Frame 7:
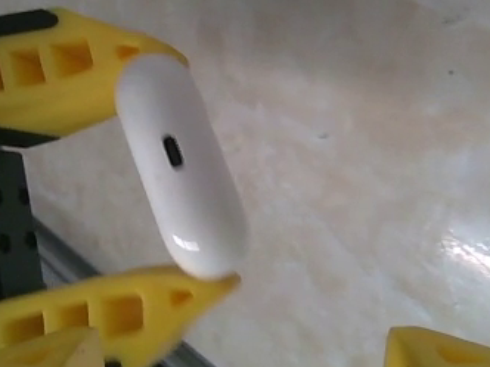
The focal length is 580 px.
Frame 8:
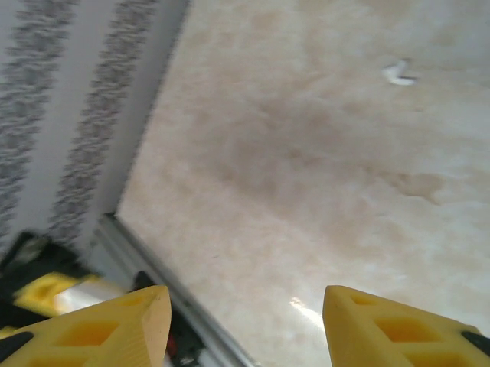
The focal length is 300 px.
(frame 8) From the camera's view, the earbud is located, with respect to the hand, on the right.
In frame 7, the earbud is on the left.
